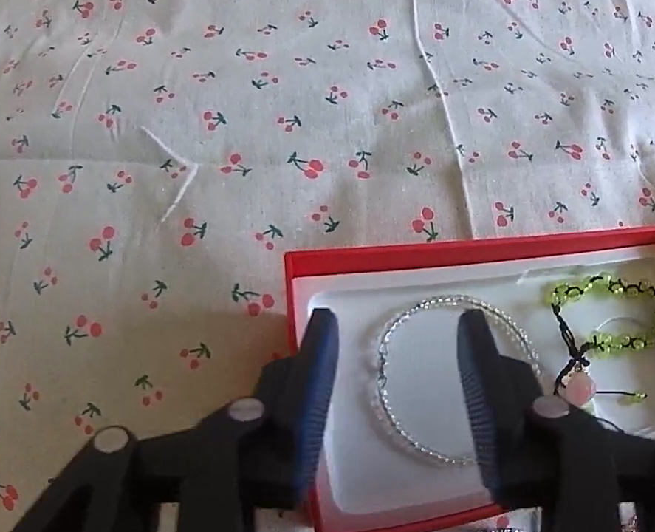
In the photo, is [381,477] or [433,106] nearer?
[381,477]

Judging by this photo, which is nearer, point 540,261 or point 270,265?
point 540,261

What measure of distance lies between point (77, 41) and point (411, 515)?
1.042 feet

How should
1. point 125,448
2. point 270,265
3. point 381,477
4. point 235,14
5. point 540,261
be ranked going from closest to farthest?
1. point 125,448
2. point 381,477
3. point 540,261
4. point 270,265
5. point 235,14

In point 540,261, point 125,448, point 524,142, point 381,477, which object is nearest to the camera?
point 125,448

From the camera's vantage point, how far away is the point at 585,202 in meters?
0.228

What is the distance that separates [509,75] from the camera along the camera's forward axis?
0.265 metres

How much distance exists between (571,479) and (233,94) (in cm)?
22.5

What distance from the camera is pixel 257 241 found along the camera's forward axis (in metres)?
0.200

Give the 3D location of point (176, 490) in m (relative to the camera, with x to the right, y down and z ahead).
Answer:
(-0.029, 0.042, 0.074)

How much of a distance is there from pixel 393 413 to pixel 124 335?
111mm

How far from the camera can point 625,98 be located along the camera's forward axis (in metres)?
0.254

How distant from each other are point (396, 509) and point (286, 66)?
22.3 cm

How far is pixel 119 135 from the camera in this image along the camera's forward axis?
21.1 centimetres

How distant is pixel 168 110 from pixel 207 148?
30mm

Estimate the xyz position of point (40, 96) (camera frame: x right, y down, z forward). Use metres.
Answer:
(-0.174, -0.091, 0.216)

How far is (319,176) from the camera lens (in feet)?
0.723

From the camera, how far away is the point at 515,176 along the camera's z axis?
0.741 ft

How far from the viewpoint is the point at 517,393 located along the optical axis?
0.085 metres

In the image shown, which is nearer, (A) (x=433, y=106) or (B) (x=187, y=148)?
(B) (x=187, y=148)

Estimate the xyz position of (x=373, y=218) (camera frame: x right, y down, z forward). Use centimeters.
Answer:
(2.2, -2.3, 21.4)

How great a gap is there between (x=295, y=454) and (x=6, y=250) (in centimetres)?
19.2

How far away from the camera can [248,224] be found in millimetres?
202
